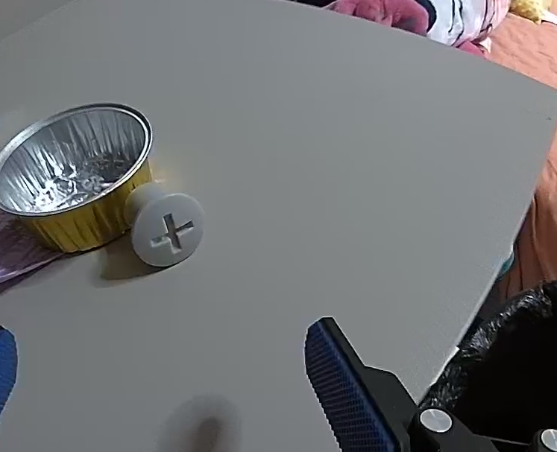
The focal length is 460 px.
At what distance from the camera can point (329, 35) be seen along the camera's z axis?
315mm

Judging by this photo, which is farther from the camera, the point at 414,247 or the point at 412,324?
the point at 414,247

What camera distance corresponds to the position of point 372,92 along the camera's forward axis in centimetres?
26.4

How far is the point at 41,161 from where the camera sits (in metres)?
0.21

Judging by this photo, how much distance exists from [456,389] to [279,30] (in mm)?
277

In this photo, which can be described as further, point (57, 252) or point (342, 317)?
point (57, 252)

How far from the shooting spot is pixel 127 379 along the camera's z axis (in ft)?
0.52

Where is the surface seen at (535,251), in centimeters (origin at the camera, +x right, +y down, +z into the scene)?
(41.2, 4.1, 64.0)

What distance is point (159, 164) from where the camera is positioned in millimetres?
235

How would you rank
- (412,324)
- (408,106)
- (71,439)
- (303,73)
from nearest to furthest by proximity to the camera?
(71,439) < (412,324) < (408,106) < (303,73)

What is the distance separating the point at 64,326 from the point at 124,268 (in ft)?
0.12

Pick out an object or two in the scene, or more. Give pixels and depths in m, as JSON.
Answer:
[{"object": "grey table", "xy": [306, 126], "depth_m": 0.246}]

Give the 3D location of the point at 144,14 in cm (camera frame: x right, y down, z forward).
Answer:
(-11.6, -19.8, 38.1)

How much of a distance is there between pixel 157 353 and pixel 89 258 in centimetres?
6.2

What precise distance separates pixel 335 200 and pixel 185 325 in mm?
88

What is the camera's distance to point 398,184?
0.702 feet

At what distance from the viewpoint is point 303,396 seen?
0.497 ft

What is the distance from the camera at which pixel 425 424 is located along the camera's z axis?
81mm
